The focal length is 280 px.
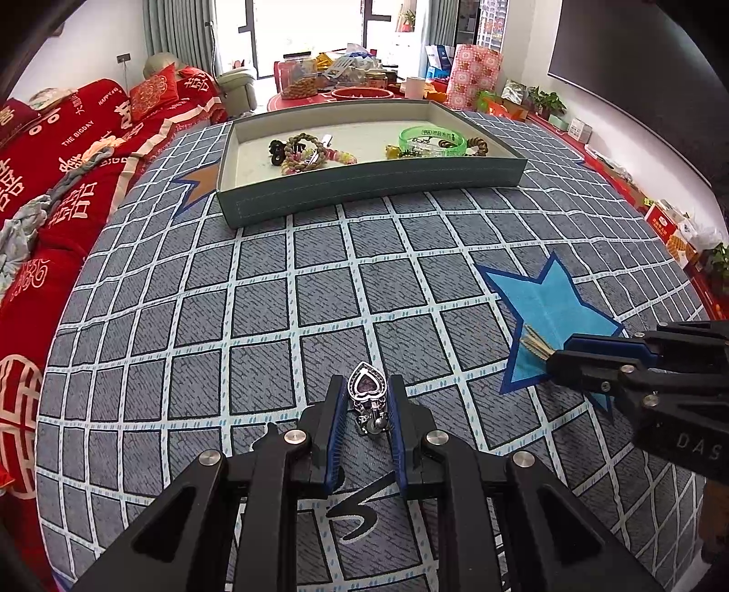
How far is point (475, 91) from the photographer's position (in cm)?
180.1

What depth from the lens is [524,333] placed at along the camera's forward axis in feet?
0.491

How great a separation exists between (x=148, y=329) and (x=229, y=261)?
2.93 inches

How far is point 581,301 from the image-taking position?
166 millimetres

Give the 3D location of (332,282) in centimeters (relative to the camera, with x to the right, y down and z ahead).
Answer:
(-2.1, -1.7, 16.5)

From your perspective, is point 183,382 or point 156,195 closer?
point 183,382

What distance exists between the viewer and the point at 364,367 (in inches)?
5.29

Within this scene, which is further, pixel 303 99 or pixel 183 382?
pixel 303 99

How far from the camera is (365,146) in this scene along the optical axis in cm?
27.4

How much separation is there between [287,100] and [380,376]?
1163 millimetres

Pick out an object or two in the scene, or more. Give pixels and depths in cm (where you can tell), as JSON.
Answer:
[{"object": "cluttered red table", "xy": [291, 103]}, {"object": "grey-green tray", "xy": [365, 180], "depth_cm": 19.9}, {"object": "red sofa cover", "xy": [55, 173]}, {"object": "silver heart-shaped pendant", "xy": [367, 387], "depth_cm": 13.0}, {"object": "green bangle", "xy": [433, 139]}]

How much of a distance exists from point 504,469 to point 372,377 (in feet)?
0.253

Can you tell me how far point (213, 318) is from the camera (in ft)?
0.489

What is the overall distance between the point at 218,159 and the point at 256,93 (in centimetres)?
237.1

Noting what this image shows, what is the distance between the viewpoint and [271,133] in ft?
0.992

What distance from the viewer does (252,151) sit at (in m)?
0.275

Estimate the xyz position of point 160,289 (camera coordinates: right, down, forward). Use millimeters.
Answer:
(-147, -16, 160)

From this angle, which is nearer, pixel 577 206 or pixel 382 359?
pixel 382 359
